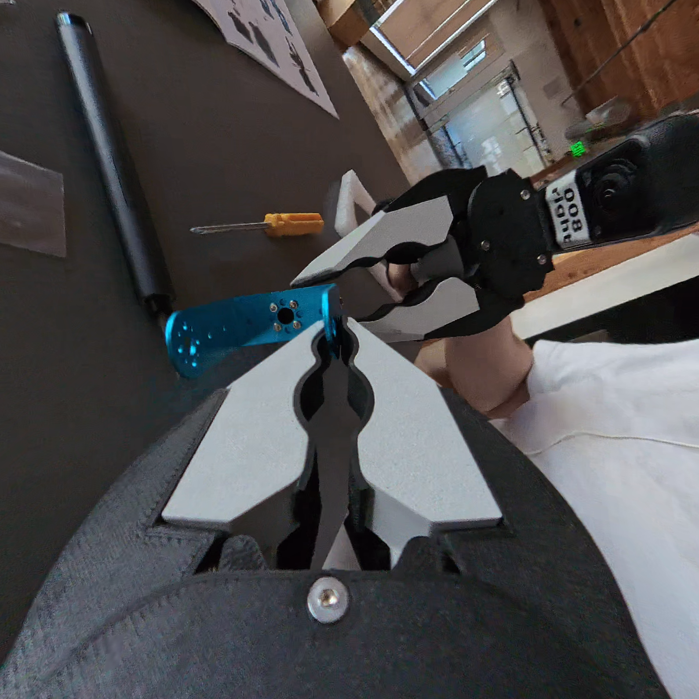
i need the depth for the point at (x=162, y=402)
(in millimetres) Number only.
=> 150
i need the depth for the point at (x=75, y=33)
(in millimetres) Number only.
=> 170
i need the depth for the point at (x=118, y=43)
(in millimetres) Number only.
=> 210
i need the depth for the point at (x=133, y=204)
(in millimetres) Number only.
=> 160
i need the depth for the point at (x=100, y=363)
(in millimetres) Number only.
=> 136
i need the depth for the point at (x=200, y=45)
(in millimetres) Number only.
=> 284
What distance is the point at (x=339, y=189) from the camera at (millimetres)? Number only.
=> 406
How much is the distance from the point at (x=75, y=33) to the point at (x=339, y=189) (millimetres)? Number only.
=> 267
